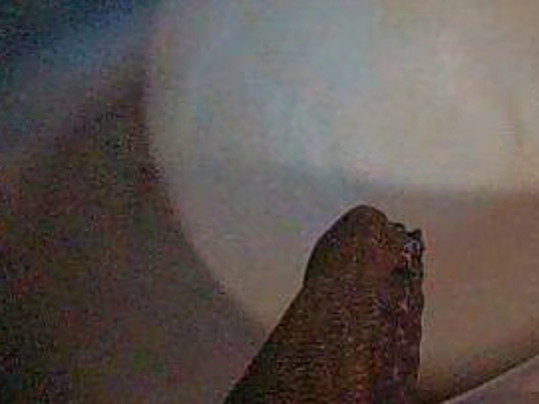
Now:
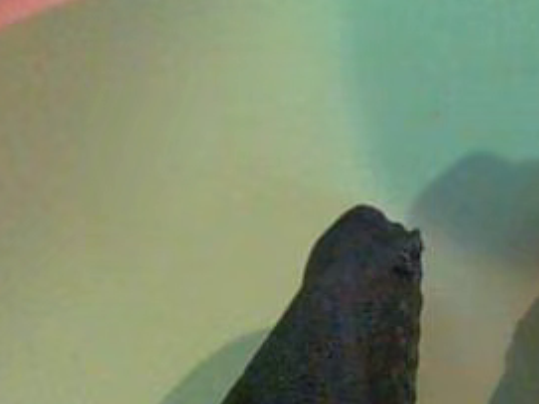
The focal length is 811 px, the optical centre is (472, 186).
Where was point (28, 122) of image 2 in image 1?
out of view
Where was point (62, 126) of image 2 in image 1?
out of view
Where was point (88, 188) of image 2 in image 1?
out of view
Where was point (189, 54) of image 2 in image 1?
out of view
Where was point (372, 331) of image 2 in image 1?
on the gripper
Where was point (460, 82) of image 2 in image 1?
out of view
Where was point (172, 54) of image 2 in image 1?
out of view
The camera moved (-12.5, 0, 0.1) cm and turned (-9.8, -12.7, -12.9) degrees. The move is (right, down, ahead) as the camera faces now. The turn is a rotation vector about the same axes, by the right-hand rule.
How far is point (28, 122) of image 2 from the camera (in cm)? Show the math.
In image 1: out of view, so can't triangulate
Estimated depth ≈ 12.1 cm
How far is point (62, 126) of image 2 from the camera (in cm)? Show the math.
In image 1: out of view, so can't triangulate
Estimated depth ≈ 12.0 cm
